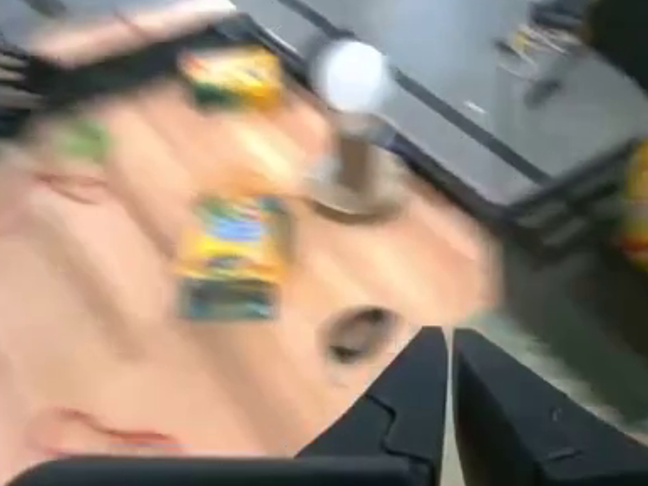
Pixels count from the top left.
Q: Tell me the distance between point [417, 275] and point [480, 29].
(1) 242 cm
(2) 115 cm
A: 1
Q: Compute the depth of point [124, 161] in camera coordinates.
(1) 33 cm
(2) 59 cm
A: 2
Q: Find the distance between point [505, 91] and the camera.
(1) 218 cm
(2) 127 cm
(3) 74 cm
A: 1
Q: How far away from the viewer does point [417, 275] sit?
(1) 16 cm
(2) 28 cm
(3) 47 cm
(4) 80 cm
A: 3
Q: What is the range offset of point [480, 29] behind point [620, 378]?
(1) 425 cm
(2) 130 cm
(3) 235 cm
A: 3
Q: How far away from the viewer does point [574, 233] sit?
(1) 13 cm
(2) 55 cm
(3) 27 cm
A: 3
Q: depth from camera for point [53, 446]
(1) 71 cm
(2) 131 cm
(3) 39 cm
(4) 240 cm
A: 3
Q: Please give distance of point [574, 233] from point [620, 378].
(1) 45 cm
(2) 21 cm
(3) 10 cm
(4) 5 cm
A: 3
